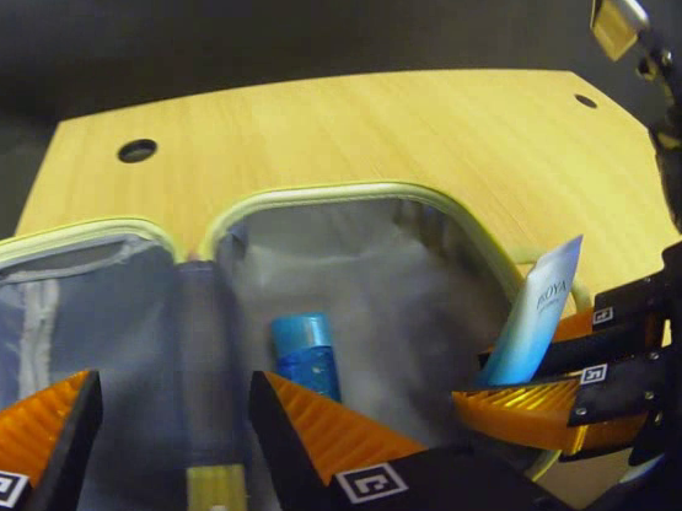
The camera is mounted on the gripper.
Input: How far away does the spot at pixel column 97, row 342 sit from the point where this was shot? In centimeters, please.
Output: Somewhere near 24.4 centimeters.
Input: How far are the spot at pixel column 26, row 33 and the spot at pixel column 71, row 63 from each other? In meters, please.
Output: Best guess: 0.089 meters.
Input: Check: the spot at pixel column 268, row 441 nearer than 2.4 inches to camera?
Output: no
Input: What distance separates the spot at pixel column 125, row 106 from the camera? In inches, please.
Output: I'd say 19.9 inches.
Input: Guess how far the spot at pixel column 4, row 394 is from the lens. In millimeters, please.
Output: It's roughly 198 millimeters from the lens.
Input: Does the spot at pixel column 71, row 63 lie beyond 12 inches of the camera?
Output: yes
